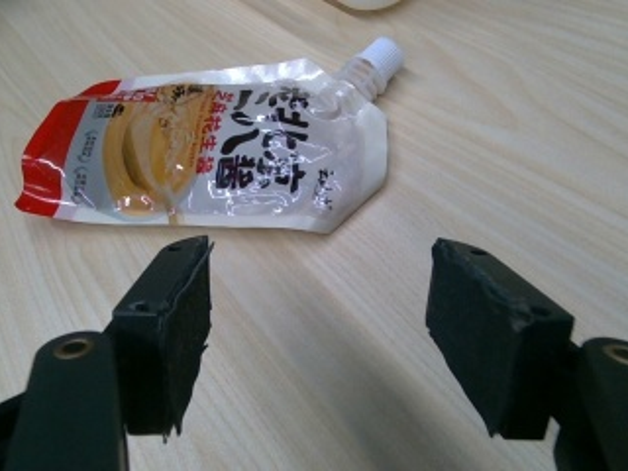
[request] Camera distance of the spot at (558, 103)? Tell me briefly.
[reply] The distance between the lens and the spot at (558, 103) is 7.3 in.
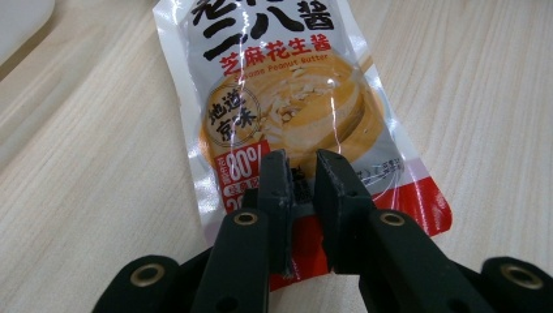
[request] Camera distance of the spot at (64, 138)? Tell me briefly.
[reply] The distance between the lens and the spot at (64, 138) is 4.6 in.
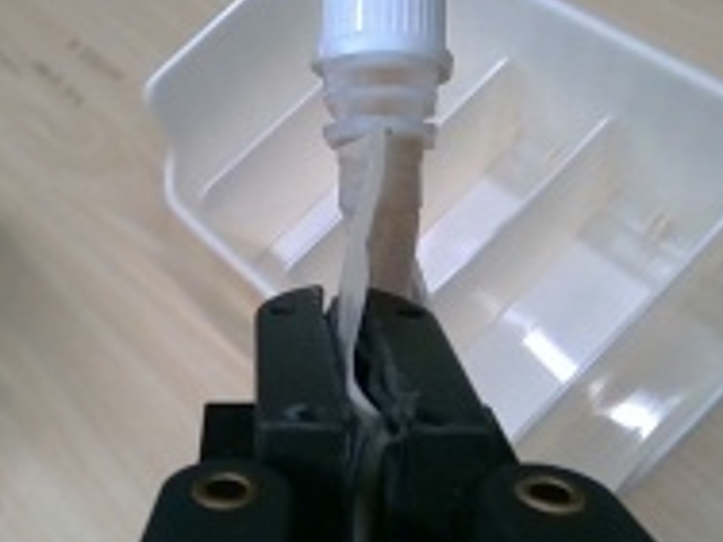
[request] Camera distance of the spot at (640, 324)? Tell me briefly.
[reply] The distance between the lens and the spot at (640, 324) is 12.6 in.
